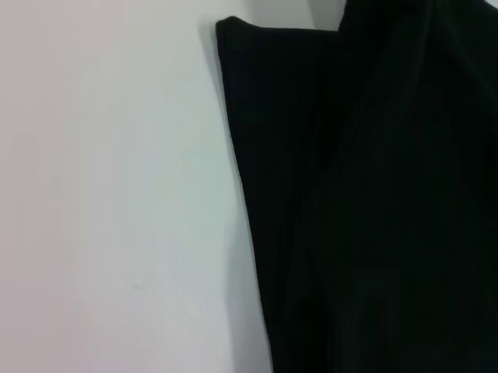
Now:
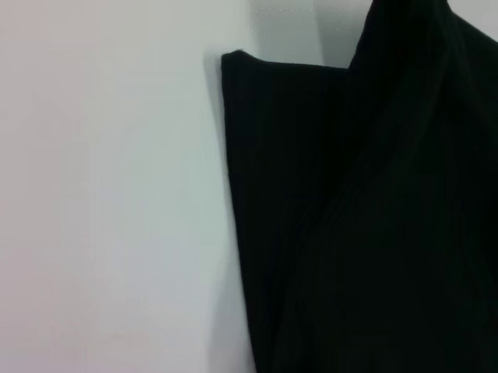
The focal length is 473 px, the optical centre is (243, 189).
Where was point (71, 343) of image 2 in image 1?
[92, 291]
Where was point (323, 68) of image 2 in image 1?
[314, 32]
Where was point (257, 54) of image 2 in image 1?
[251, 20]
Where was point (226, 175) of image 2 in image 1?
[228, 134]
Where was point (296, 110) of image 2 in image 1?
[290, 71]
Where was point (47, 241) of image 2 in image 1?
[63, 198]
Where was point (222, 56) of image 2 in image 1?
[216, 23]
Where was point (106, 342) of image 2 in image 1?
[125, 289]
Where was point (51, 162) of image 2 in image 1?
[61, 126]
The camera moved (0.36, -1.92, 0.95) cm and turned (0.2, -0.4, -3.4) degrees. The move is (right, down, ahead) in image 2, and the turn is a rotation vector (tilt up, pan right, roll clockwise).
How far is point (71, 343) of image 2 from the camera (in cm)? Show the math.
Match in image 1: (92, 291)
Lens distortion: small
With the camera's turn undone = (92, 291) rotated by (-0.2, 0.4, 3.4) degrees = (90, 283)
Disparity in y = 283 − 343 = -60 px
Pixels from centre = 283 − 189 = 94 px
Depth = (focal length × move down − pixels from centre × move ahead) ÷ disparity = (473 × (-1.92) − 94 × 0.95) ÷ (-60) = (-908.16 − 89.3) ÷ (-60) = -997.46 ÷ (-60) = 16.6 cm
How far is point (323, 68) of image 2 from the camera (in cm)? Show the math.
Match in image 1: (314, 32)
Lens distortion: small
With the camera's turn undone = (314, 32) rotated by (-0.2, 0.4, 3.4) degrees = (326, 38)
Disparity in y = 38 − 68 = -30 px
Pixels from centre = 38 − 189 = -151 px
Depth = (focal length × move down − pixels from centre × move ahead) ÷ disparity = (473 × (-1.92) − (-151) × 0.95) ÷ (-30) = (-908.16 − (-143.45)) ÷ (-30) = -764.71 ÷ (-30) = 25.5 cm
